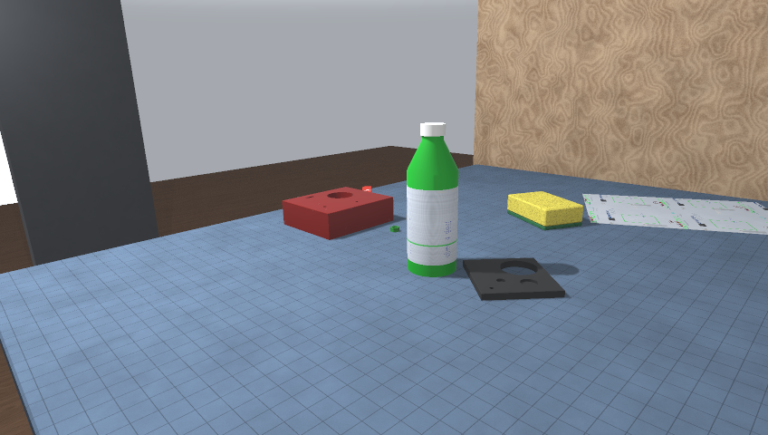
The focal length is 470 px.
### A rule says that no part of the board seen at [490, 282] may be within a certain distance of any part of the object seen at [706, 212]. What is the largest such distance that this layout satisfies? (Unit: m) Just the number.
0.224

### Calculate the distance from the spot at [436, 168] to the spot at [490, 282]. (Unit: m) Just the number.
0.142

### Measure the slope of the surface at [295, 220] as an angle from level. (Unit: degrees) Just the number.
90

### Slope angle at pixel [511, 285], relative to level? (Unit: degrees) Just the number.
0

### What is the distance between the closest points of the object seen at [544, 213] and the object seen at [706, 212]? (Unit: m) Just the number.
0.024

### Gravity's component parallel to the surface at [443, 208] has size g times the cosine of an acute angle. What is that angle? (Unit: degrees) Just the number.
0

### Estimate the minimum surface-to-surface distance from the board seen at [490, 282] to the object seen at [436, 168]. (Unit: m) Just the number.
0.009

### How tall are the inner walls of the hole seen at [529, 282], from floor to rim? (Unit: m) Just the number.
0.003

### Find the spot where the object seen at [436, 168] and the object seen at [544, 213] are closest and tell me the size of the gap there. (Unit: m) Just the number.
0.204

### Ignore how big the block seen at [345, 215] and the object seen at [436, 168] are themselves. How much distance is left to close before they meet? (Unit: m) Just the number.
0.152

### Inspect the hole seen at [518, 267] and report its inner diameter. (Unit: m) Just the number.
0.045

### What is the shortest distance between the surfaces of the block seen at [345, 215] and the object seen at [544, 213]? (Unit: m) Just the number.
0.203

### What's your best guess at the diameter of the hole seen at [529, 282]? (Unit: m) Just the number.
0.020

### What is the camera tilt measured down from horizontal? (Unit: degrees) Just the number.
16

